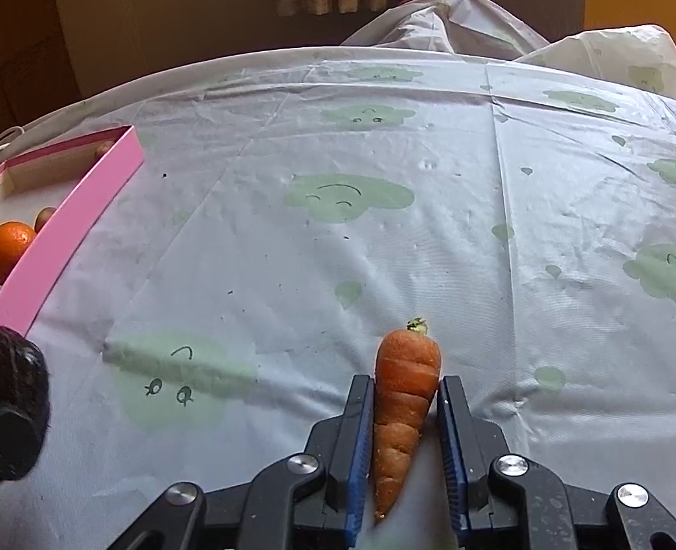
What's the z-distance of the surface at (327, 221) from the camera?
19.4 centimetres
How much distance separates the camera from the surface at (634, 243)?
15.7 centimetres
Could you estimate how far the surface at (260, 32) is from the camera?
109.3 centimetres
